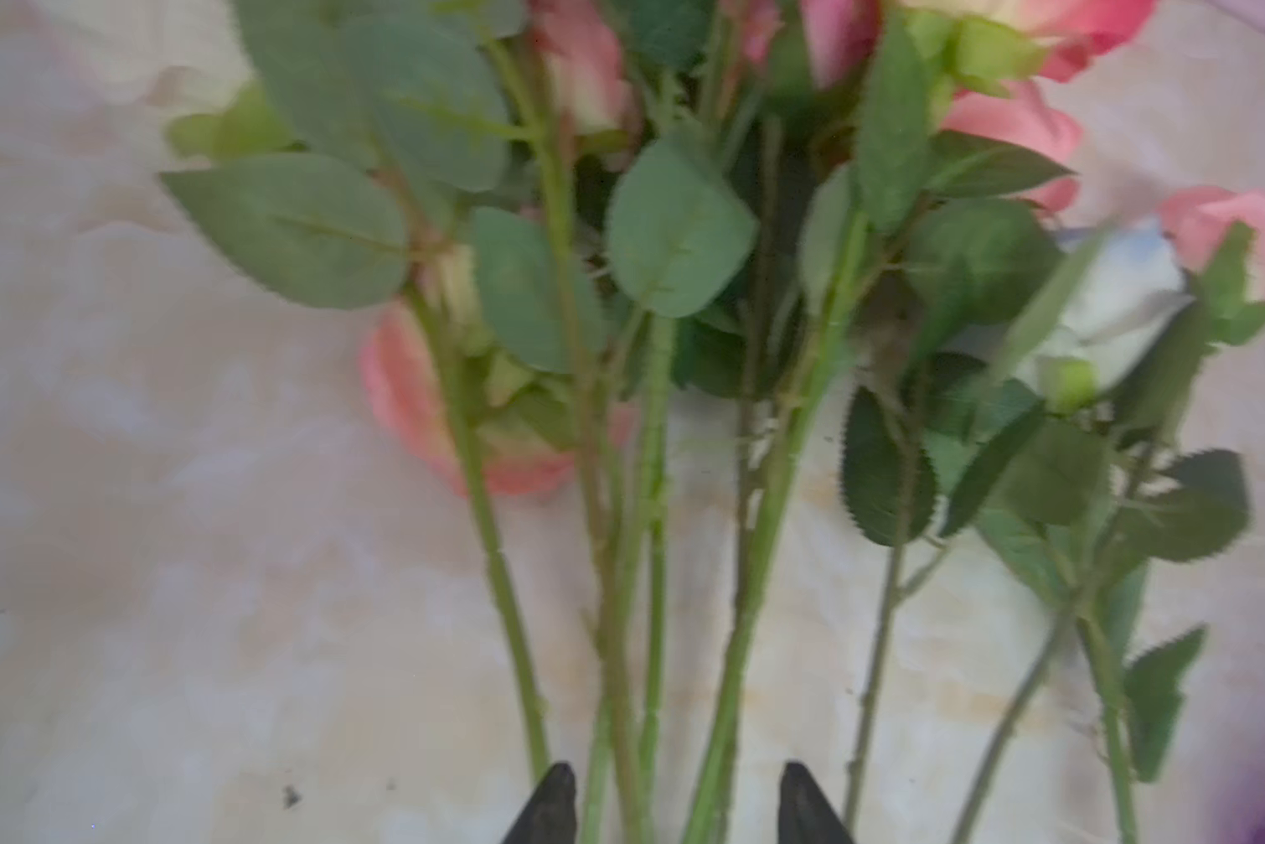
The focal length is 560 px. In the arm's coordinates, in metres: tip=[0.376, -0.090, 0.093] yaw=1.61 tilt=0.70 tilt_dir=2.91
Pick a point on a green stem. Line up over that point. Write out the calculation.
Green stem: pixel (446, 360)
Where the gripper would land: (622, 728)
Error right in the picture: about -0.047 m
Error up in the picture: about 0.085 m
Picture right, in the arm's axes = (cos(yaw), sin(yaw)) = (cos(1.61), sin(1.61)) = (-0.039, 0.999)
Picture up, in the arm's axes = (-sin(yaw), cos(yaw)) = (-0.999, -0.039)
Move = error right * picture right + error up * picture up = -0.047 * (-0.039, 0.999) + 0.085 * (-0.999, -0.039) = (-0.083, -0.050) m
New position = tip + move = (0.376, -0.090) + (-0.083, -0.050) = (0.293, -0.140) m
Distance to move = sqrt((-0.083)^2 + (-0.050)^2) = 0.097 m
Lined up before the move (within 0.02 m)? 0.097 >= 0.02, so no
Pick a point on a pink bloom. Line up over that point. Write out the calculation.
Pink bloom: pixel (1200, 210)
Where the gripper would land: (622, 728)
Error right in the picture: about 0.210 m
Error up in the picture: about 0.161 m
Picture right, in the arm's axes = (cos(yaw), sin(yaw)) = (cos(1.61), sin(1.61)) = (-0.039, 0.999)
Picture up, in the arm's axes = (-sin(yaw), cos(yaw)) = (-0.999, -0.039)
Move = error right * picture right + error up * picture up = 0.210 * (-0.039, 0.999) + 0.161 * (-0.999, -0.039) = (-0.169, 0.204) m
New position = tip + move = (0.376, -0.090) + (-0.169, 0.204) = (0.207, 0.114) m
Distance to move = sqrt((-0.169)^2 + 0.204^2) = 0.265 m
Lined up before the move (within 0.02 m)? 0.265 >= 0.02, so no
